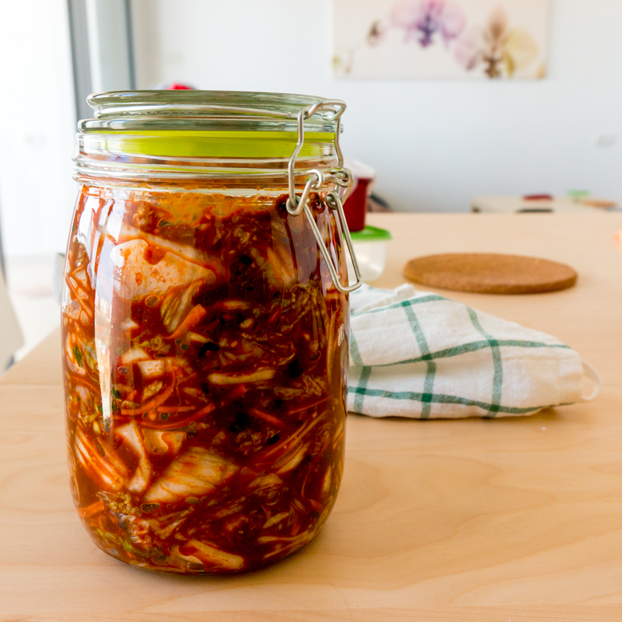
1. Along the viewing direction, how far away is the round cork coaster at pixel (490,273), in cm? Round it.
Depth: 102 centimeters.
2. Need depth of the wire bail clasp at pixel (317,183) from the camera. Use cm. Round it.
Roughly 42 centimeters from the viewpoint.
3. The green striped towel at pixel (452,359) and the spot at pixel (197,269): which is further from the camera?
The green striped towel at pixel (452,359) is farther.
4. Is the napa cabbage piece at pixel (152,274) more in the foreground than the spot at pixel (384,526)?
Yep.
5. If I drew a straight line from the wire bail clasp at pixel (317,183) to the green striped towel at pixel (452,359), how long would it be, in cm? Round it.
That's roughly 25 centimeters.
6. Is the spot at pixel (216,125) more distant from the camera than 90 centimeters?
Nope.
